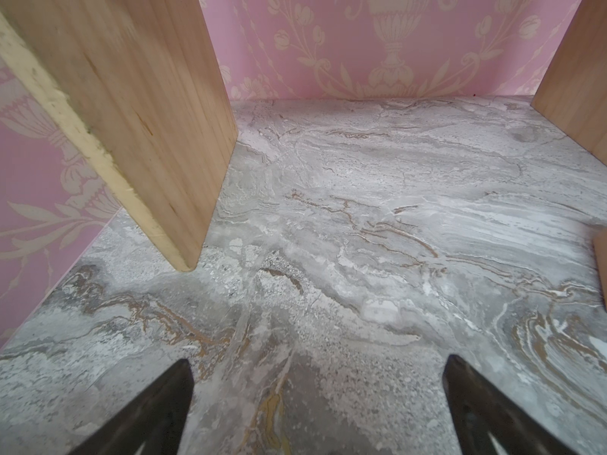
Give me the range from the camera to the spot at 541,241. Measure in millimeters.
Estimated at 181 millimeters.

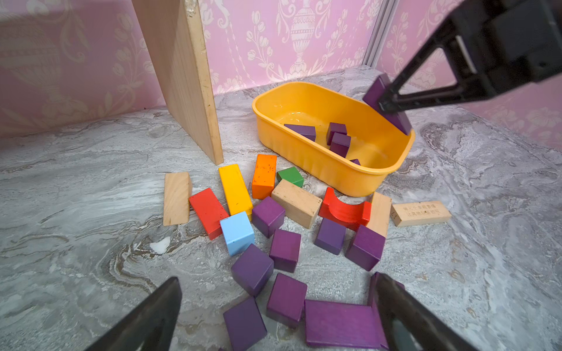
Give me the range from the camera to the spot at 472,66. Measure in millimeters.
Estimated at 139 millimeters.

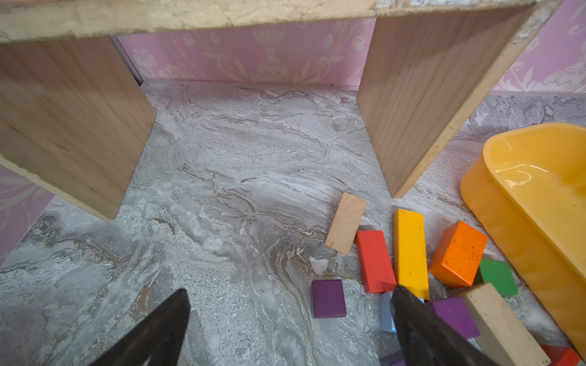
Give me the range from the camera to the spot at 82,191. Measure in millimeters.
Estimated at 232 millimeters.

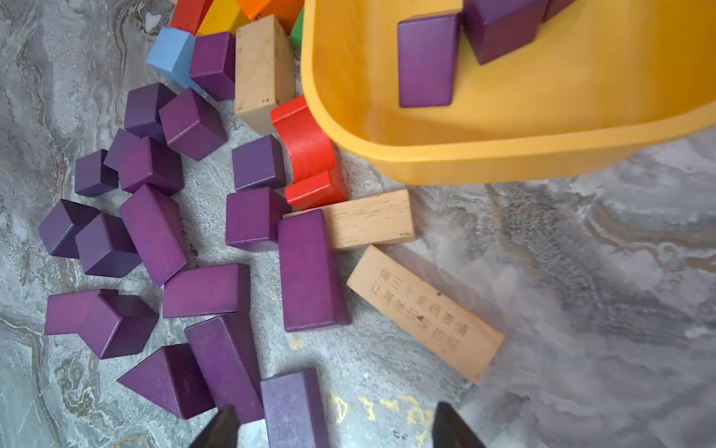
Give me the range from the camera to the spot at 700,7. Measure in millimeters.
Estimated at 142 millimeters.

